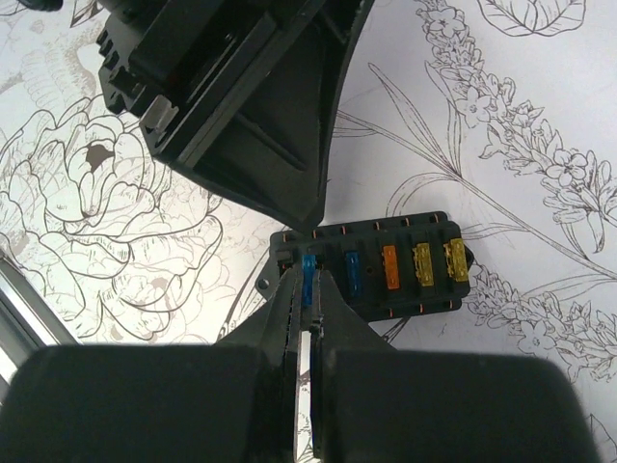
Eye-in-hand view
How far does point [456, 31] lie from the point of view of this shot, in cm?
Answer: 22 centimetres from the camera.
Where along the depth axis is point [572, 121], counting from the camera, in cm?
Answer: I'd say 21 centimetres.
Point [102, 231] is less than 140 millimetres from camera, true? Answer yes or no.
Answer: no
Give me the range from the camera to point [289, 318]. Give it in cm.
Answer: Close to 9 centimetres.
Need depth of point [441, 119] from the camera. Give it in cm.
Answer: The camera is 21 centimetres from point [441, 119].
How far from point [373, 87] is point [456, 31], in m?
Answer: About 0.06 metres apart.
